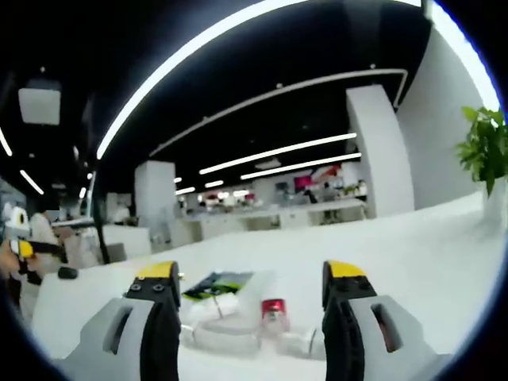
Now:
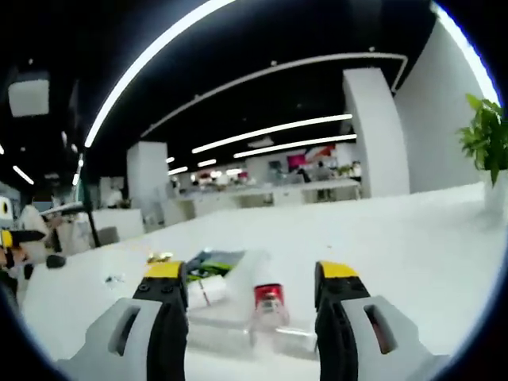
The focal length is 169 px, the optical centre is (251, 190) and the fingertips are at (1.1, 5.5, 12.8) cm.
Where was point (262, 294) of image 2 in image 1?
[267, 306]
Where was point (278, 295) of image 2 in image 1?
[281, 308]
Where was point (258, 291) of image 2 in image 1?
[264, 305]
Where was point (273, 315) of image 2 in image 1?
[276, 323]
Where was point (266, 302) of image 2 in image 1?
[271, 313]
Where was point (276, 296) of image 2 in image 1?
[279, 309]
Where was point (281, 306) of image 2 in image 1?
[283, 316]
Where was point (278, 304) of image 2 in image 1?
[280, 315]
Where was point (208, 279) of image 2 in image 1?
[220, 296]
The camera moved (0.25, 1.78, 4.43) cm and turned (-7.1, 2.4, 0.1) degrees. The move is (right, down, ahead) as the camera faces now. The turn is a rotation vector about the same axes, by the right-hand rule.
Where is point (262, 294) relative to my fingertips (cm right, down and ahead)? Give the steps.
Same point in image 1: (267, 306)
Lens distortion: too large to triangulate
Depth by eye ~ 17.1 cm
Right of the camera ~ 1.2 cm
Down from the camera ~ 12.2 cm
From the fingertips = (right, down, depth) - fingertips = (1.2, 12.2, 17.1) - (1.1, 5.5, 12.8) = (0.1, 6.7, 4.3) cm
If I closed now, would that point be between the fingertips? no
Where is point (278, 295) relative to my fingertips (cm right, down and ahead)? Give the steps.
Same point in image 1: (281, 308)
Lens distortion: too large to triangulate
Depth by eye ~ 16.7 cm
Right of the camera ~ 3.1 cm
Down from the camera ~ 12.3 cm
From the fingertips = (right, down, depth) - fingertips = (3.1, 12.3, 16.7) - (1.1, 5.5, 12.8) = (2.0, 6.8, 3.9) cm
If I closed now, would that point be between the fingertips? no
